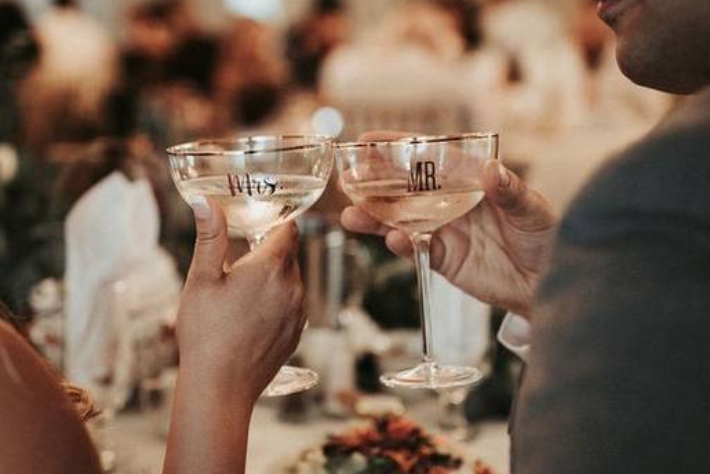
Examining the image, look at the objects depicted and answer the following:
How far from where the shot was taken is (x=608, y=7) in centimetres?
115

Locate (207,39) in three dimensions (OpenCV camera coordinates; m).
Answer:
(-0.85, -1.14, 5.82)

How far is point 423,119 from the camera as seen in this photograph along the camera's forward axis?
5.09m

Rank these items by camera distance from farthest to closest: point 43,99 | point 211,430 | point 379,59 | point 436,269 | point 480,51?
point 480,51 → point 379,59 → point 43,99 → point 436,269 → point 211,430

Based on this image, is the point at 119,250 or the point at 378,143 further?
the point at 119,250

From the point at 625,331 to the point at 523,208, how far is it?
1.95ft

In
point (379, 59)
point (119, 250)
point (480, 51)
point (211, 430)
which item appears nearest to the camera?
point (211, 430)

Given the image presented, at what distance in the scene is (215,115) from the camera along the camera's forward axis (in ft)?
18.1

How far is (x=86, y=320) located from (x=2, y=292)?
1.35 feet

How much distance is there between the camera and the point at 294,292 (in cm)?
125

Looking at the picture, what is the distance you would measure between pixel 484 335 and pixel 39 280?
3.20 feet

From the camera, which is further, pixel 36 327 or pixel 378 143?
pixel 36 327

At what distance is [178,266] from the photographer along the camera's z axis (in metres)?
2.55

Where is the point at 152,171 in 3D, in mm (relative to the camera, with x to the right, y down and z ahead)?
(-465, -150, 2300)

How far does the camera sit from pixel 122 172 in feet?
6.63

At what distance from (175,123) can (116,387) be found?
2.63 m

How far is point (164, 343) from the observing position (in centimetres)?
204

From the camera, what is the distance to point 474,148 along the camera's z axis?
1262 millimetres

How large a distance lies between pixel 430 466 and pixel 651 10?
2.43ft

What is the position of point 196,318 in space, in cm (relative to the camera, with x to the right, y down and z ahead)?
(-19, 10, 119)

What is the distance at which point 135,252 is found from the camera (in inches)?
74.1

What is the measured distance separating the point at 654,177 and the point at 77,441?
0.58 meters
